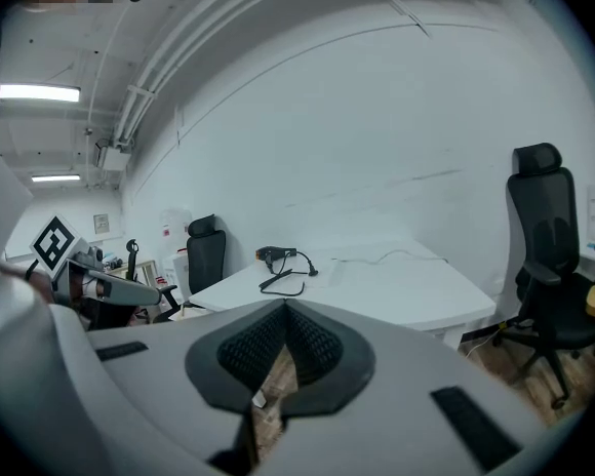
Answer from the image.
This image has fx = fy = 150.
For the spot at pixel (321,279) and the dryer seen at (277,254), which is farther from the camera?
Looks like the dryer seen at (277,254).
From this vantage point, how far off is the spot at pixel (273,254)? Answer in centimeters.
88.8 cm from the camera.
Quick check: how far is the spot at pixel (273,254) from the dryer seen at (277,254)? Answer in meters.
Roughly 0.024 m.
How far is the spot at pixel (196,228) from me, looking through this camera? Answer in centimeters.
Roughly 121.7 cm from the viewpoint.
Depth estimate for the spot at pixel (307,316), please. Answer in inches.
I'd say 3.5 in.
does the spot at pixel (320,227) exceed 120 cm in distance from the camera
no
